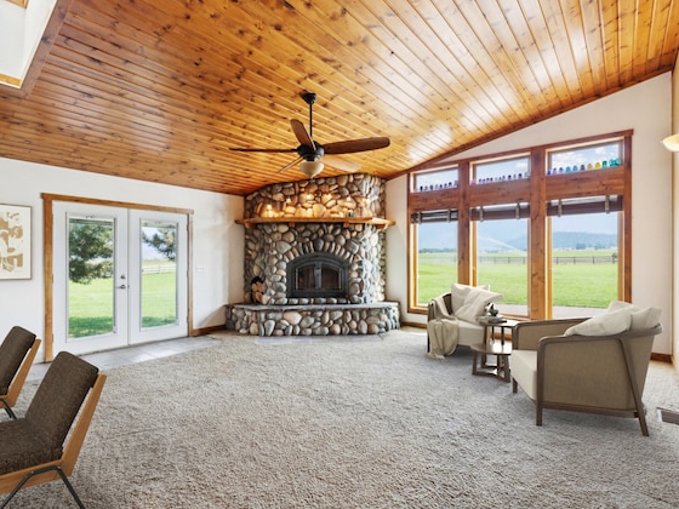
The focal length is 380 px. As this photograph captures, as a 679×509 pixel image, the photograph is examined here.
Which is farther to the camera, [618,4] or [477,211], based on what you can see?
[477,211]

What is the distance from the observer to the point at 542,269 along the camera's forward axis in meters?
5.94

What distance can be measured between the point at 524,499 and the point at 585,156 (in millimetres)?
5216

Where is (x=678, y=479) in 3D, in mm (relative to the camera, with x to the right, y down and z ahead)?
(1965, 1308, 2313)

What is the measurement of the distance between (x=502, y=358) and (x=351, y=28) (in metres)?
3.53

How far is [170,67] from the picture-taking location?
3215mm

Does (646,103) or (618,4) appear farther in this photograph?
(646,103)

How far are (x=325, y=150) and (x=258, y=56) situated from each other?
105 centimetres

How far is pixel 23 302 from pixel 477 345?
5312 mm

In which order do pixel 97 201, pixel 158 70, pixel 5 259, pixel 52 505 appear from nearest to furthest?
pixel 52 505
pixel 158 70
pixel 5 259
pixel 97 201

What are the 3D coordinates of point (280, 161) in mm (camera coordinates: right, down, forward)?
(-904, -1412, 5825)

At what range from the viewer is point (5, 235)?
424 cm

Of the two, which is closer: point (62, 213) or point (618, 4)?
point (618, 4)

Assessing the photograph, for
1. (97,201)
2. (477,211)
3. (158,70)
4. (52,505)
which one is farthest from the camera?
(477,211)

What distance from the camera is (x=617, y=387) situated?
115 inches

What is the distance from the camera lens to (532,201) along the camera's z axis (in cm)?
601

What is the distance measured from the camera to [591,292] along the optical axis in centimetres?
568

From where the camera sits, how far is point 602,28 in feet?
12.7

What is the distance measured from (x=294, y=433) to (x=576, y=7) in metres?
4.29

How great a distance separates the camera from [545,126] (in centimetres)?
594

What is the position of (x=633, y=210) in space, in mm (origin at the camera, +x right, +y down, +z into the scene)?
(3889, -584, 5260)

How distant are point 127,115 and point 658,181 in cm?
640

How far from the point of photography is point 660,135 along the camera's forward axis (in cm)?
511
